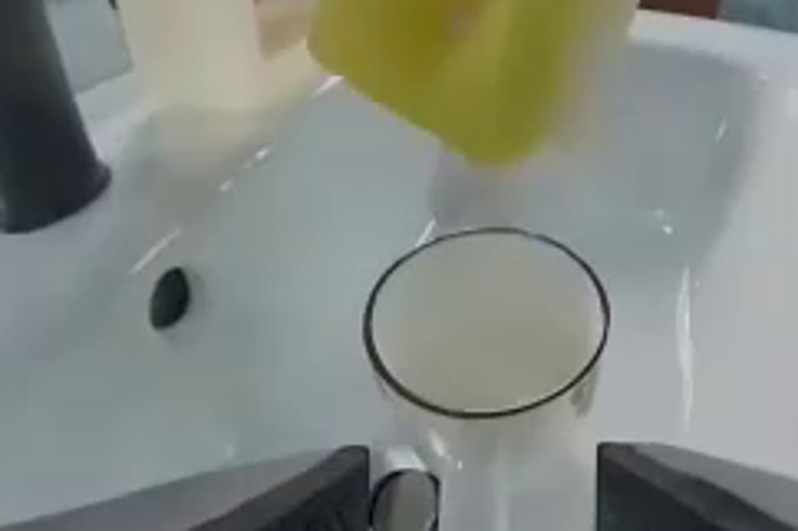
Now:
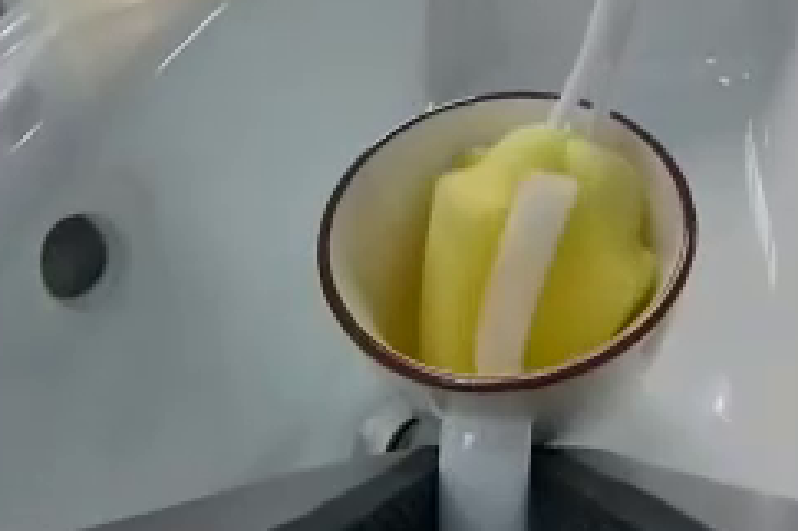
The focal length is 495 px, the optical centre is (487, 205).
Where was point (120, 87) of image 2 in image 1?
[223, 177]
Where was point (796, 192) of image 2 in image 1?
[715, 324]
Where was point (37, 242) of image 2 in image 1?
[150, 286]
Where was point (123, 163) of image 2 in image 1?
[218, 234]
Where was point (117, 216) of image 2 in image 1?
[206, 271]
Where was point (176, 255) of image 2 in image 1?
[239, 310]
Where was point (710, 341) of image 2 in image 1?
[636, 433]
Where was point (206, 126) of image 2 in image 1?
[275, 217]
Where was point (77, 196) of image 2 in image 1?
[182, 254]
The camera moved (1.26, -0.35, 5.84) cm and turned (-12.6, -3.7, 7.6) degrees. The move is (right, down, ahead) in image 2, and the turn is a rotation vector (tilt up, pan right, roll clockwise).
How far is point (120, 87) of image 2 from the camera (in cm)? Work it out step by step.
Match in image 1: (223, 177)
Lens distortion: too large to triangulate
Depth: about 12.5 cm
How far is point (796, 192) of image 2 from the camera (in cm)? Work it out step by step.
Match in image 1: (715, 324)
Lens distortion: too large to triangulate
Depth: about 19.1 cm
